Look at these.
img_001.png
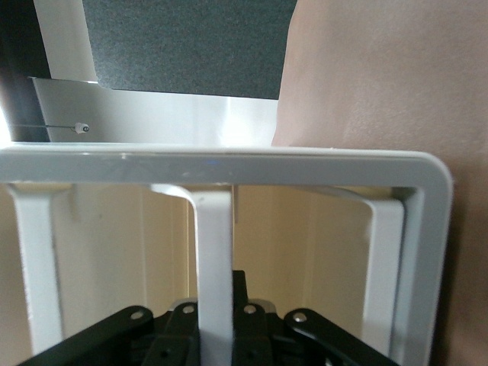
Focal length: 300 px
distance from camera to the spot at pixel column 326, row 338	99mm.
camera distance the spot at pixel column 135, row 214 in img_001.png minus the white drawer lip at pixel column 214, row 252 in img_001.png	86mm.
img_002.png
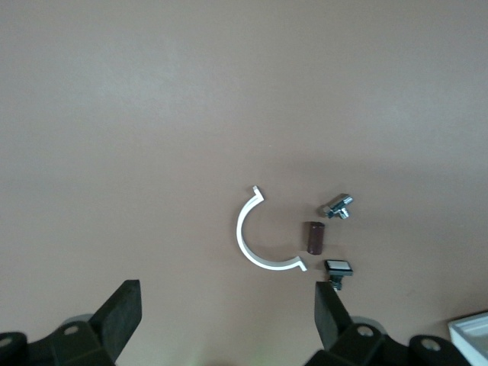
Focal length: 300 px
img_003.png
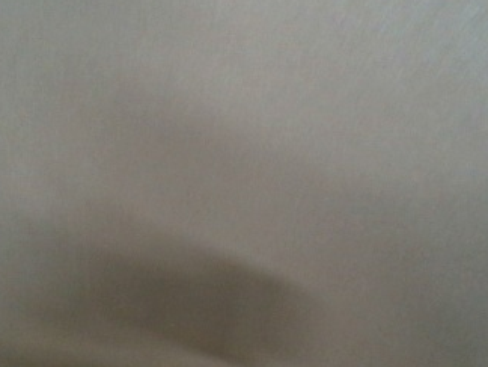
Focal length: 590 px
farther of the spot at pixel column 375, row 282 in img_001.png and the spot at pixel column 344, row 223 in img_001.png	The spot at pixel column 344, row 223 in img_001.png.
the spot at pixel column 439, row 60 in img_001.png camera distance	128mm.
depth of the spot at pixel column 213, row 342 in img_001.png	105mm.
